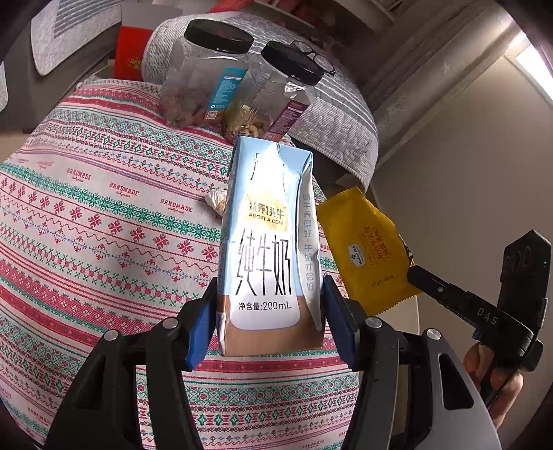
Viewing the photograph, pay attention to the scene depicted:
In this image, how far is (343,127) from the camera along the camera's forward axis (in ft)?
1.292

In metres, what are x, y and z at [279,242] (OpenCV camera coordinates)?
(0.004, 0.007, 0.107)

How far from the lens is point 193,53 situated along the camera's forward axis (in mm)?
174

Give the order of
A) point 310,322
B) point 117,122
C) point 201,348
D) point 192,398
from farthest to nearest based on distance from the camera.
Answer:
point 117,122 > point 192,398 > point 310,322 > point 201,348

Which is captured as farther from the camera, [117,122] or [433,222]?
[433,222]

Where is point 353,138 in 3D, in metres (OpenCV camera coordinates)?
(0.176, -0.196, 0.410)

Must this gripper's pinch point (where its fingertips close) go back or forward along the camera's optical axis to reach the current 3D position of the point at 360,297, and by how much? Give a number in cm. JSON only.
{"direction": "forward", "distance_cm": 6.3}

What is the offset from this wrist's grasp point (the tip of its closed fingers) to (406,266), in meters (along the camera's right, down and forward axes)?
(0.127, 0.001, 0.040)

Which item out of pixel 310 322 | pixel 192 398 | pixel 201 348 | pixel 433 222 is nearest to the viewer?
pixel 201 348

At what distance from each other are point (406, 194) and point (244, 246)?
845 millimetres

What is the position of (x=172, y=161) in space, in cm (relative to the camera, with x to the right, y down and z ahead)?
(-12.8, -8.6, 24.2)

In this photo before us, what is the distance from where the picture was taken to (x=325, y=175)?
0.544 m

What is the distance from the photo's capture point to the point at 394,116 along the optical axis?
504 mm

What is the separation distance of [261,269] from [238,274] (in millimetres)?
11

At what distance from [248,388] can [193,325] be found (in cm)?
18.1

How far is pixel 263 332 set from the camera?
9.0 centimetres

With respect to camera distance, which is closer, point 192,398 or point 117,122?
point 192,398

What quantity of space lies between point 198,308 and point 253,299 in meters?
0.025

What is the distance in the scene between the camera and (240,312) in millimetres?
90

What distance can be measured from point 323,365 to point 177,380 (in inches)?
10.22

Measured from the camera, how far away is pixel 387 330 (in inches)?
2.66

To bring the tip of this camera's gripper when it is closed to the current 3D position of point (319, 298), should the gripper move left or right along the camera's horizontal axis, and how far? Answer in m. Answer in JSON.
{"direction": "right", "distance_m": 0.025}

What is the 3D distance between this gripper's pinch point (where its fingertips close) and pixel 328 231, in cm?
11.8

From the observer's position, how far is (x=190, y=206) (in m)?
0.245

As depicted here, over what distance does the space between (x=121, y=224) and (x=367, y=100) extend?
0.739 m

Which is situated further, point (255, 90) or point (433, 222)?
point (433, 222)

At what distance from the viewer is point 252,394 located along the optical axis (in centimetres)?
18.6
